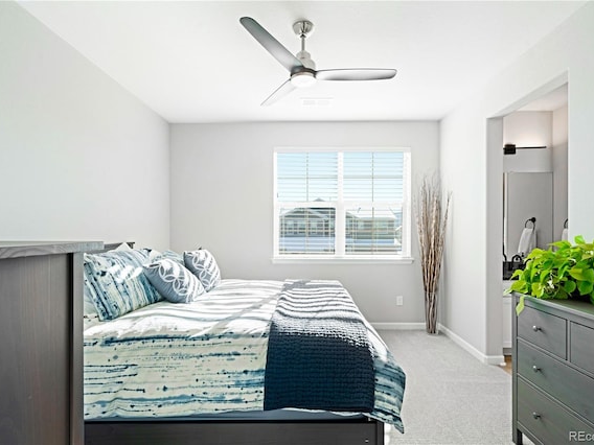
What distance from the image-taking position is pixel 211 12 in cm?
253

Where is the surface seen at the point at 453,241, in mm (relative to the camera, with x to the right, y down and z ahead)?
(1734, 214, 4654)

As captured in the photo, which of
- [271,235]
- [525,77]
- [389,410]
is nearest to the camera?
[389,410]

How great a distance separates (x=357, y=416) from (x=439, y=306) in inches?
130

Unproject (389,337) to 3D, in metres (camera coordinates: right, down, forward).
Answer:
(1.04, 1.29, 4.70)

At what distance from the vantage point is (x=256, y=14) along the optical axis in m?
2.55

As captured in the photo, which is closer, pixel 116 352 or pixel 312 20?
pixel 116 352

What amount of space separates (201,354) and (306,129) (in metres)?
3.61

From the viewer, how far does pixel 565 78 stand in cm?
272

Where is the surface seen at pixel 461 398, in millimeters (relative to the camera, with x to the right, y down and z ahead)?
(1170, 1251, 2980)

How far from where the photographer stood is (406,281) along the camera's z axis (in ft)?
16.9

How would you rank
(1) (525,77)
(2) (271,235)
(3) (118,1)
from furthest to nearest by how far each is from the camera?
(2) (271,235) > (1) (525,77) > (3) (118,1)

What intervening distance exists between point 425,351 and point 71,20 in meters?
3.97

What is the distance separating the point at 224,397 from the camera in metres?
2.06

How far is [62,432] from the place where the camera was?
35.8 inches

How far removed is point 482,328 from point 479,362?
1.01ft

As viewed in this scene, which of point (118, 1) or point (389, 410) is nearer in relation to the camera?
point (389, 410)

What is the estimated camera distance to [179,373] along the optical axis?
6.86 ft

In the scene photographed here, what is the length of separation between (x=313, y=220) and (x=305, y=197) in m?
0.30

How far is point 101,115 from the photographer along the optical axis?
3.45 metres

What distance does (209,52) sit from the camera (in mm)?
3102

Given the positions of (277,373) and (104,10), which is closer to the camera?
(277,373)

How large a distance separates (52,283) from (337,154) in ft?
15.0
